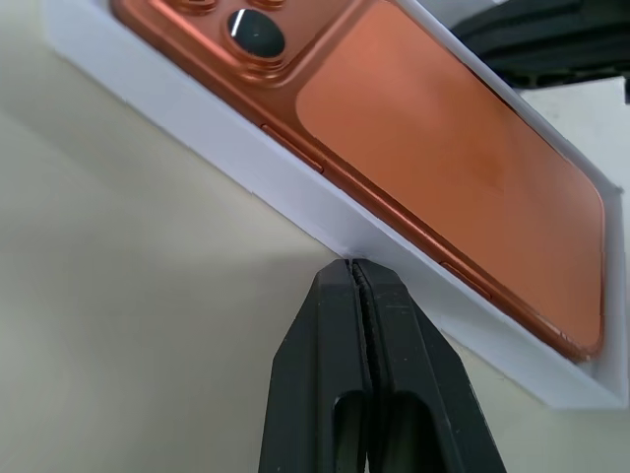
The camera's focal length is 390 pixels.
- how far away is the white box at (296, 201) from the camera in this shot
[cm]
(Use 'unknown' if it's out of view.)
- approximately 9.2 cm
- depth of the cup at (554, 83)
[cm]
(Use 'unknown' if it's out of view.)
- unknown
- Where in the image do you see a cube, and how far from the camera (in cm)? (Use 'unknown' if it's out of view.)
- unknown
